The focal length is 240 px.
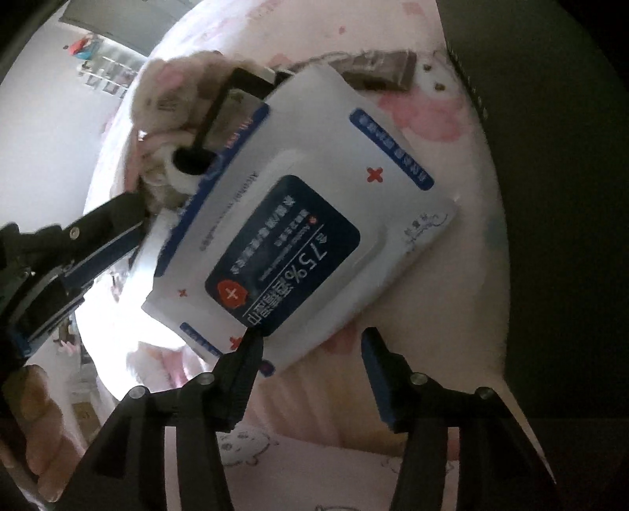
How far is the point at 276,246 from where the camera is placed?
0.398ft

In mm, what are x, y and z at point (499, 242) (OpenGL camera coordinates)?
(96, 13, -96)

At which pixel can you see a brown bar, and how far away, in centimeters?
[381,70], 12.6 centimeters

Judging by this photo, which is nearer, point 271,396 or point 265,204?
point 265,204

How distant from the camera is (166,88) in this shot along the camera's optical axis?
0.114m

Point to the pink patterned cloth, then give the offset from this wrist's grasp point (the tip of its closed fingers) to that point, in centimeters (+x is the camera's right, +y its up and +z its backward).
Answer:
(433, 129), offset (7.2, 11.9, 1.4)

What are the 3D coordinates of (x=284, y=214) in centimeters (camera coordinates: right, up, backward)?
(-1.2, 2.6, -11.6)

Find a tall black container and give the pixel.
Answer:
(550,196)

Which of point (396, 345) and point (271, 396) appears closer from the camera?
point (396, 345)

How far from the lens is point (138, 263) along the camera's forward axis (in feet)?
0.537

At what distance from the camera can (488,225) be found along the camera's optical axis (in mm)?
99

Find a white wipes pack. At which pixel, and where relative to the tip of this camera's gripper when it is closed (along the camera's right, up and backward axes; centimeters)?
(315,220), offset (0.1, 5.9, 1.4)

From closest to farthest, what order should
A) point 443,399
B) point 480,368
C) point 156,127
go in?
point 443,399
point 480,368
point 156,127

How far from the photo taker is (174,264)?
0.135 meters

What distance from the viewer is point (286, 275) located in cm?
12.5

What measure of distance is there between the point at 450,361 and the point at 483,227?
0.071 metres

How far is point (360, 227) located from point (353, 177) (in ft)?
0.078

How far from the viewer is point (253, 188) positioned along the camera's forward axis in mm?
115

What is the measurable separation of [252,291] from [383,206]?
0.081m

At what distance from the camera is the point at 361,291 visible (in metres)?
0.122
